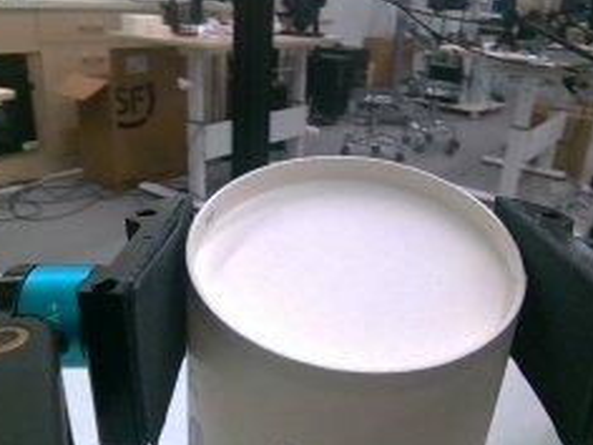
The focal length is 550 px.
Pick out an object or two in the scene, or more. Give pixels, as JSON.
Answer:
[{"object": "cup", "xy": [353, 270]}]

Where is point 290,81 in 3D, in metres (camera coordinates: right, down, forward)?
(-0.034, -0.743, 2.895)

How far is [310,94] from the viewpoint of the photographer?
4.234 meters

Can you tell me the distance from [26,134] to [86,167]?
1.067 ft

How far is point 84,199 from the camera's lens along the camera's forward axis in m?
2.500

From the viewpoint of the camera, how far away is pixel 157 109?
8.674 ft

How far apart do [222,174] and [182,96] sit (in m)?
0.440

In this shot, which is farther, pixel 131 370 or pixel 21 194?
pixel 21 194

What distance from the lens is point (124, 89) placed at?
2.468 m

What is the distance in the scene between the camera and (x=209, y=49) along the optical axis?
2143mm

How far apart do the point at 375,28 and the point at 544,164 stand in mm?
2552

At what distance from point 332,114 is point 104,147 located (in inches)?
86.38

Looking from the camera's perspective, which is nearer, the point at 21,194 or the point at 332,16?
the point at 21,194

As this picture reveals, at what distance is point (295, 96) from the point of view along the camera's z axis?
2.899m

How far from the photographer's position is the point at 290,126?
8.968ft

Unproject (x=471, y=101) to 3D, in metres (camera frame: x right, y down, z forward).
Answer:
(1.598, -1.105, 5.014)

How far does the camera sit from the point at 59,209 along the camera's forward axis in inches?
92.97

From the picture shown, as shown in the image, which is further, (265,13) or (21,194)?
(21,194)
